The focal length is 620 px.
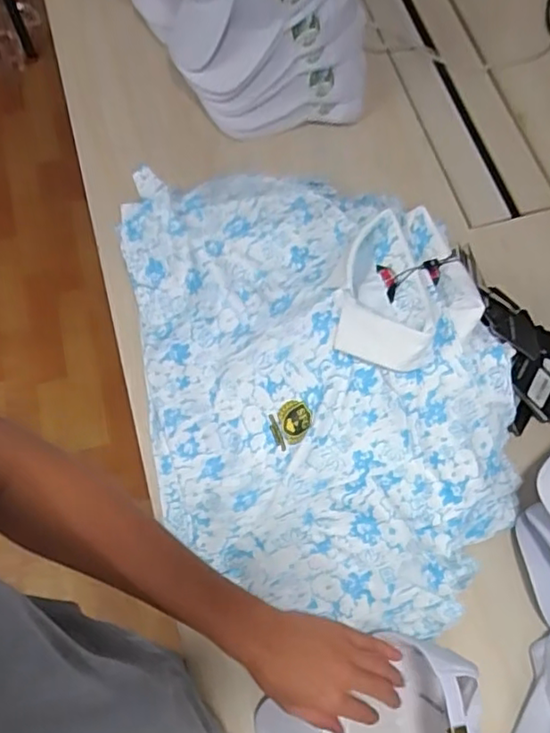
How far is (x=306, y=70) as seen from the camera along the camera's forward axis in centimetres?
95.9

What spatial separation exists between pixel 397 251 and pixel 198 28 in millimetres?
492

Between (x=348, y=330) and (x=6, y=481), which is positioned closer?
(x=6, y=481)

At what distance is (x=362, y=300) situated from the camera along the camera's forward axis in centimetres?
66.3

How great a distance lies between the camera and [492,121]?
1.045 meters

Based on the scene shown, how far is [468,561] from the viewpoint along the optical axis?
2.138 feet

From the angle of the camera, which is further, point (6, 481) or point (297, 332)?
point (297, 332)

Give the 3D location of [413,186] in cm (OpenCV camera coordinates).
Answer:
(23.1, -26.6, 107.2)

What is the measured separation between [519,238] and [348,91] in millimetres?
325

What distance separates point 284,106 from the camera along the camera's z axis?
0.992m

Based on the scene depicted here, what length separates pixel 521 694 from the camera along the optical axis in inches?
23.20

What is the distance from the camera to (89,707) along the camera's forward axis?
330 mm

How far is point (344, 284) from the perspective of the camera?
675 millimetres

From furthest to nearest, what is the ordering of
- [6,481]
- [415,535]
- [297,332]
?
[297,332] → [415,535] → [6,481]

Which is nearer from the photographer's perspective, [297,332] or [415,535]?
[415,535]

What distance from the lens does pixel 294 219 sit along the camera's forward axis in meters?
0.807

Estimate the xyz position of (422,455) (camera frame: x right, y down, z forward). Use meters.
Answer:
(0.156, 0.100, 0.628)

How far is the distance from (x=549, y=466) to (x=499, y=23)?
796 mm

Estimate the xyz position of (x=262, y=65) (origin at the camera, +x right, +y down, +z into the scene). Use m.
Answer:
(-0.008, -0.375, 0.937)

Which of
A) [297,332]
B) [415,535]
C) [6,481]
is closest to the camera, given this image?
[6,481]

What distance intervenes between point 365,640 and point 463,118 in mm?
918

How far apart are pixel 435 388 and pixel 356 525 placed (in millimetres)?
159

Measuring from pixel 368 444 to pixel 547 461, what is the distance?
19.0 centimetres
